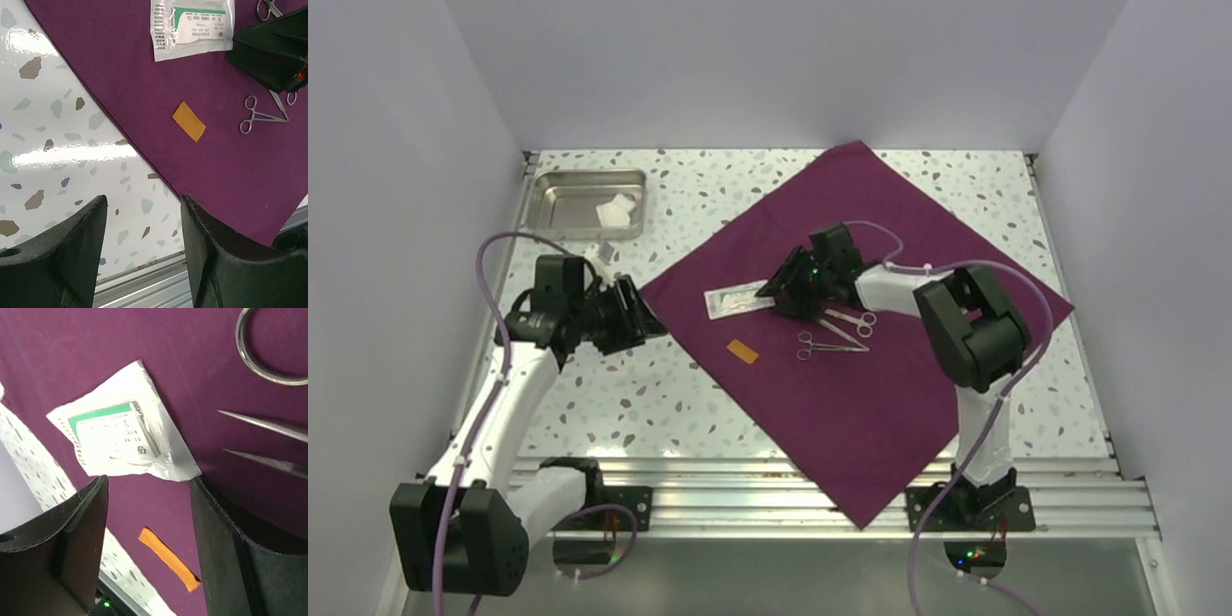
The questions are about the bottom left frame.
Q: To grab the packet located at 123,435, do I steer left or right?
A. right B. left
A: B
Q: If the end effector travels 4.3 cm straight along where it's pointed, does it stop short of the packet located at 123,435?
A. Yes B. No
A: B
